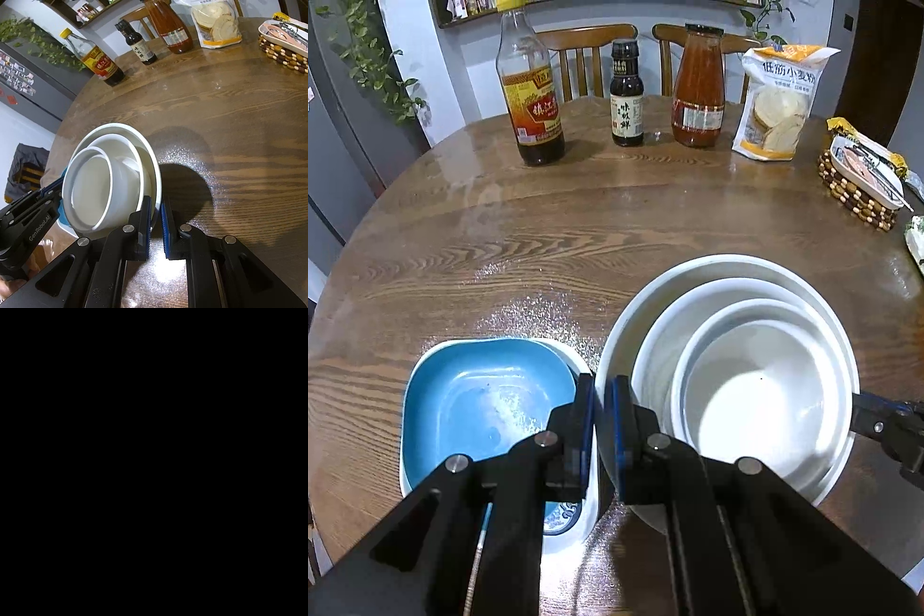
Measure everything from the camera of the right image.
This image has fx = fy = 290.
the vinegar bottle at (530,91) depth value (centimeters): 25
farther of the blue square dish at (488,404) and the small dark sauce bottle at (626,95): small dark sauce bottle
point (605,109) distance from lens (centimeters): 44
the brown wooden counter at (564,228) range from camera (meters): 0.28
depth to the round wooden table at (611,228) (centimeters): 28
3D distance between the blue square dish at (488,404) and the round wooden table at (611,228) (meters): 0.19
